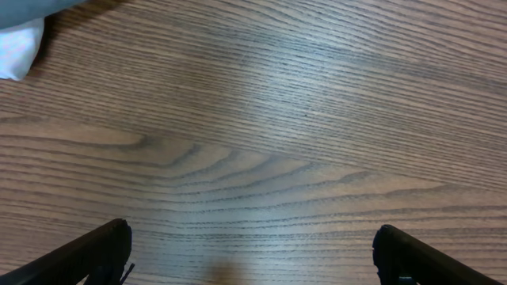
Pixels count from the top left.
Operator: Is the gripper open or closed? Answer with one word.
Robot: Open
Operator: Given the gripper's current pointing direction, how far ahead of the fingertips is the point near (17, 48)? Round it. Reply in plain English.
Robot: Approximately 10cm.
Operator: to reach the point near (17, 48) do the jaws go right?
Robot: no
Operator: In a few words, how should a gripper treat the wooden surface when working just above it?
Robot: Avoid scraping or pressing hard on it.
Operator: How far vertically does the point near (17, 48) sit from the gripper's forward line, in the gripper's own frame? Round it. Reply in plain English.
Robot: I'd say 6cm up.
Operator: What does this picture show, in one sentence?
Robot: A wood-grain surface seen from above, with two dark gripper fingers at the bottom corners and part of a blue-grey and white item at the top left.
